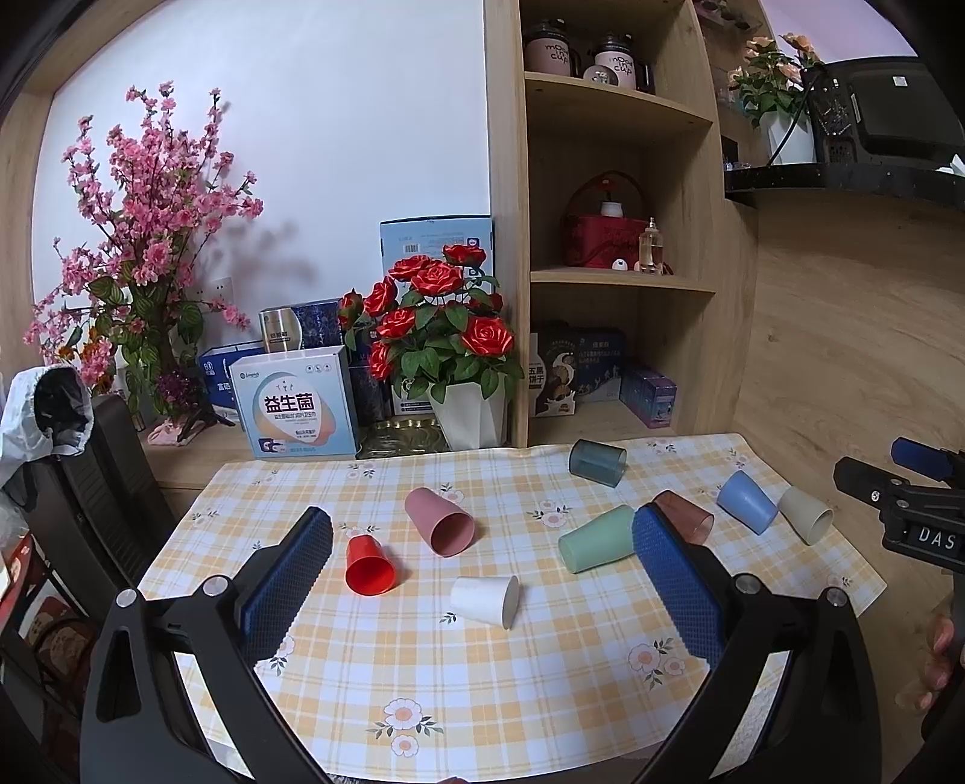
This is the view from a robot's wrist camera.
The pink cup @ <457, 532> has a width of 64 millimetres.
Depth-wise, of the blue cup @ <742, 499> and the white pot @ <474, 423>, the nearer is the blue cup.
The actual distance between the pink cup @ <457, 532> and the boxed product @ <296, 406> is close to 475 millimetres.
